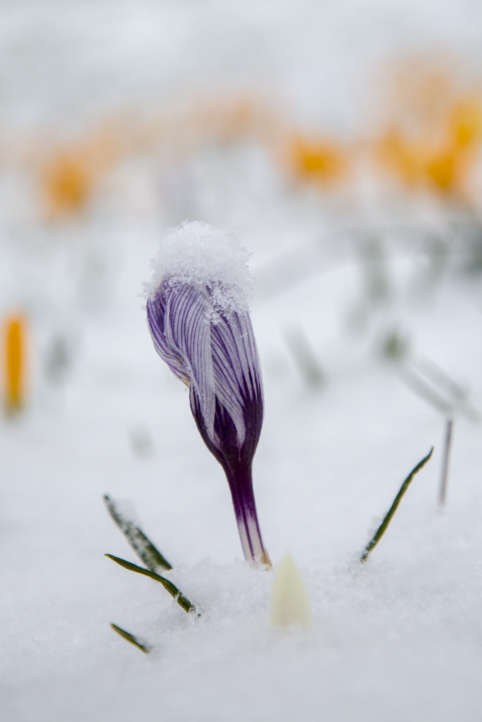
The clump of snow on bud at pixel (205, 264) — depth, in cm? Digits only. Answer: 19.2
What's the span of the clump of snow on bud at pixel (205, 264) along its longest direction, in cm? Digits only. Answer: 2.2
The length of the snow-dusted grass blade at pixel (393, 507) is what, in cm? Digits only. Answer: 3.2
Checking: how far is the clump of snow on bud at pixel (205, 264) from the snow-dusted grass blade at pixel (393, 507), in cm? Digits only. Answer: 7.2
